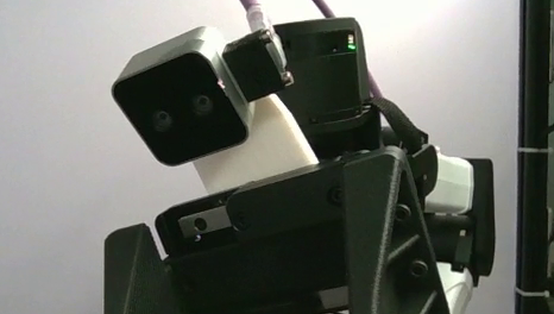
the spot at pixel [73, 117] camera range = 74.8 cm
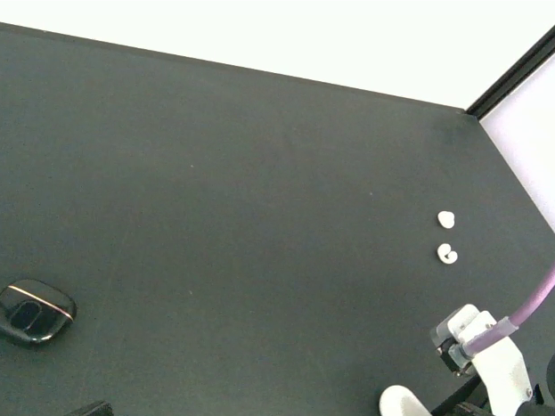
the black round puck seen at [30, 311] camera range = 27.6 cm
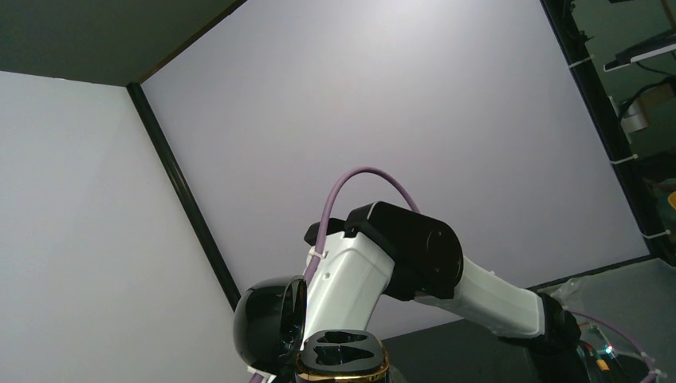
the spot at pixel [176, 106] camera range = 98.8 cm
